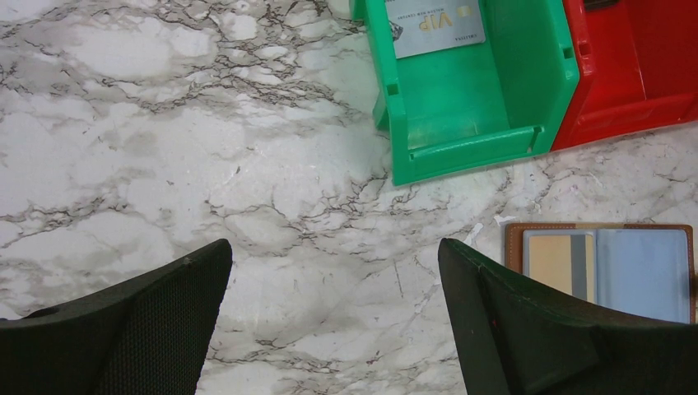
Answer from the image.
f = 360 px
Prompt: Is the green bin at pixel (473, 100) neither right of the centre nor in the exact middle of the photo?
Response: No.

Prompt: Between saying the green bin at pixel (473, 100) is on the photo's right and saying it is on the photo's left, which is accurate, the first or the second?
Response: The first.

